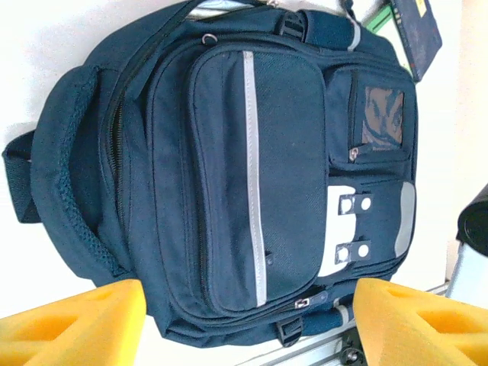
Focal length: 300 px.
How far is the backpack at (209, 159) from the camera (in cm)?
26.1
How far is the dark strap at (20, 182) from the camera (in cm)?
21.9
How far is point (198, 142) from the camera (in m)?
0.228
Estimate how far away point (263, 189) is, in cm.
26.2
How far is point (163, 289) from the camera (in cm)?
22.0
